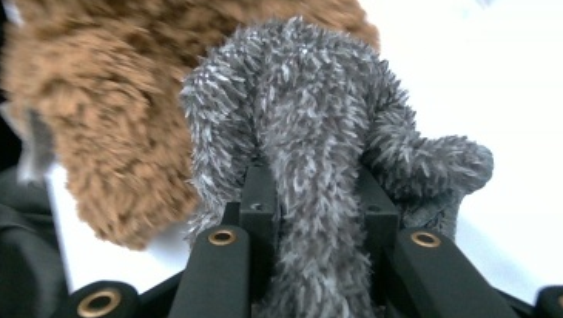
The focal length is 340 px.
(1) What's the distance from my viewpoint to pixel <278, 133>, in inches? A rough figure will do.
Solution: The depth is 3 inches.
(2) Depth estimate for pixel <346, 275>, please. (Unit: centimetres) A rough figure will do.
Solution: Roughly 7 centimetres.
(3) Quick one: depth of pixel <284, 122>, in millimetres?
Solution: That's 86 millimetres.
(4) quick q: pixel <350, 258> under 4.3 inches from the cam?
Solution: Yes
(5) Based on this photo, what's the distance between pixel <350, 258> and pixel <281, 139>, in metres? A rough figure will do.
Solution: Close to 0.03 metres.
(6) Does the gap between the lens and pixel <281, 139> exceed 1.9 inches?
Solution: Yes
